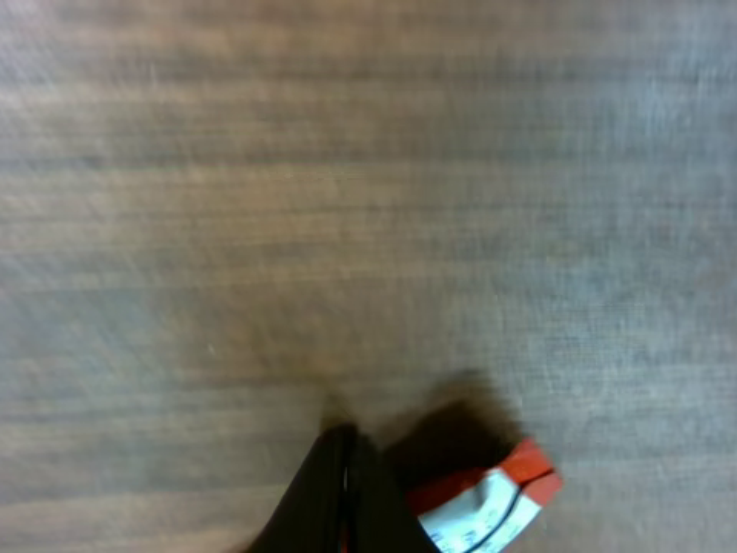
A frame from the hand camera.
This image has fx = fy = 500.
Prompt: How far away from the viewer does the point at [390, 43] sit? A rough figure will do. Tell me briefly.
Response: 6 cm or so.

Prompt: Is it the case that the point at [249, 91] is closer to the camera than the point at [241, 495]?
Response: yes

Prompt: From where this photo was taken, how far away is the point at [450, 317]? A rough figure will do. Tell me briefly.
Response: Somewhere near 8 cm.

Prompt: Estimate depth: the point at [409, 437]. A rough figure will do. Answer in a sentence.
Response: It's about 10 cm away.

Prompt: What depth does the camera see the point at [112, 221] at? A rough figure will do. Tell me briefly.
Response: Roughly 7 cm from the viewpoint.

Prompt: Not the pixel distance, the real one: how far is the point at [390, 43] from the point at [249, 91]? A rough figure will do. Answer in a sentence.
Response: It's about 2 cm.

